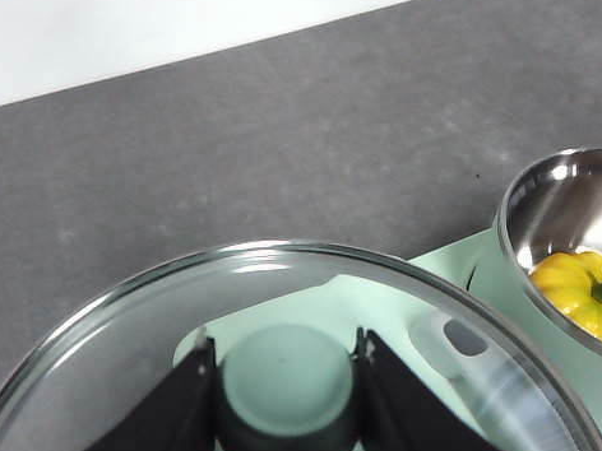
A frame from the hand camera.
**Question:** Where in the image can you see the pumpkin?
**Answer:** x=597, y=301

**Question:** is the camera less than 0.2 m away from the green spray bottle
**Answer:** No green spray bottle in view.

